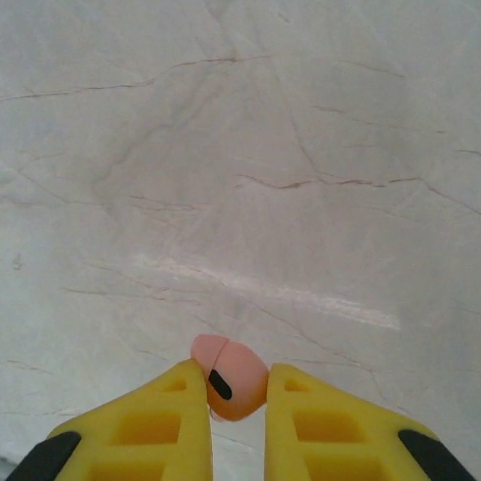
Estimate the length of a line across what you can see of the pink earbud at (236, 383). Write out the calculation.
Physical size ≈ 1.8 cm
Edge pixels: (219, 336), (249, 415)
Apparent size = sqrt((249 - 219)^2 + (415 - 336)^2) = 85 px
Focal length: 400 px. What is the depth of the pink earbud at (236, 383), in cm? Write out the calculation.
Distance = focal length * physical size / apparent size = 400 * 1.8 / 85 = 8.5 cm
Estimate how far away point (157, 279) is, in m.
0.196
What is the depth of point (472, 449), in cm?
17.5
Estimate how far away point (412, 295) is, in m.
0.162
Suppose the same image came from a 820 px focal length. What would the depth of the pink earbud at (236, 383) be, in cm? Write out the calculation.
Distance = focal length * physical size / apparent size = 820 * 1.8 / 85 = 17.4 cm
